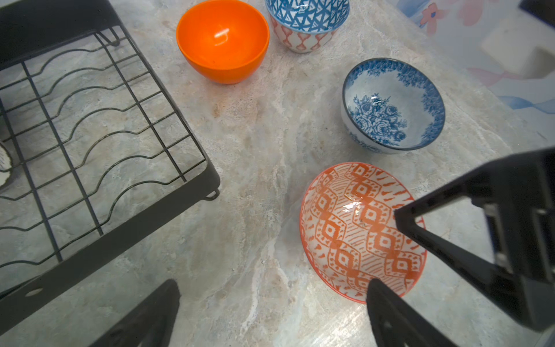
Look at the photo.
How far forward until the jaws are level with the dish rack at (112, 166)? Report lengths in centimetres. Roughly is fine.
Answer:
15 cm
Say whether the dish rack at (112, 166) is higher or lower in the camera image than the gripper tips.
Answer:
higher
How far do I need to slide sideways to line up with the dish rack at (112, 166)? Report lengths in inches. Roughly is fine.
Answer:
7 in left
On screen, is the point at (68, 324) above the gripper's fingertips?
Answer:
no
